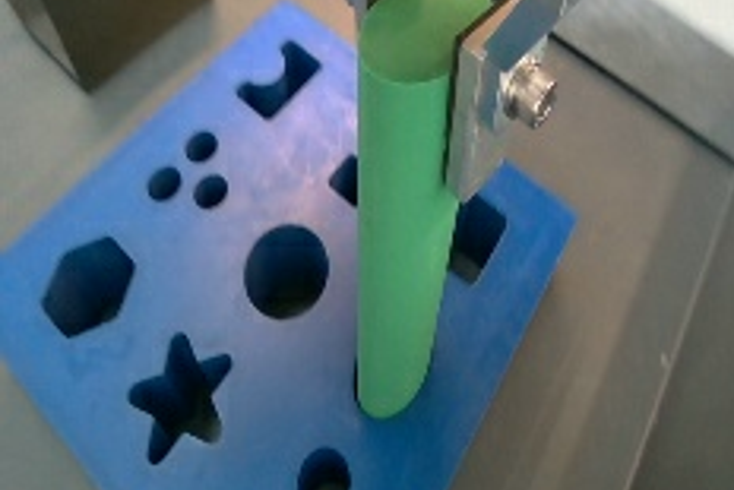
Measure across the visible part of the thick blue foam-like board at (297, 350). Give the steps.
Actual size ≈ 23.1 cm
Edge pixels: (77, 187), (453, 466)
Size in pixels = sqrt((453 - 77)^2 + (466 - 187)^2) = 468 px
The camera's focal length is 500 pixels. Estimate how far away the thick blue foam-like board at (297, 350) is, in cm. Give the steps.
Depth = focal length * actual size / size in pixels = 500 * 23.1 / 468 = 24.7 cm
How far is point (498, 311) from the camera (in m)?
0.260
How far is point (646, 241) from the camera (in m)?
0.344
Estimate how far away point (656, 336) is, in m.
0.315
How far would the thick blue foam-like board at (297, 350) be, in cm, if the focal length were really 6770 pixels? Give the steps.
Depth = focal length * actual size / size in pixels = 6770 * 23.1 / 468 = 334.2 cm
